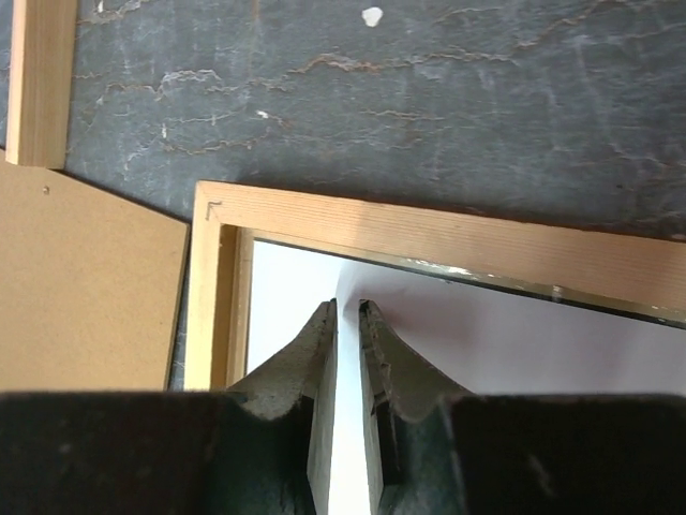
In three-dimensional space, how far apart are pixel column 539, row 386 and pixel column 210, row 297, in centimetres?
=> 11.8 centimetres.
please estimate depth for pixel column 492, row 461
Report lengths in centimetres.
=> 3.2 centimetres.
distance from camera to pixel column 210, row 297, in centimetres?
=> 17.7 centimetres.
So which is further, pixel column 539, row 386 or pixel column 375, row 168?
=> Pixel column 375, row 168.
Need the closer of pixel column 407, row 369 and pixel column 607, row 174 to the camera.
=> Pixel column 407, row 369.
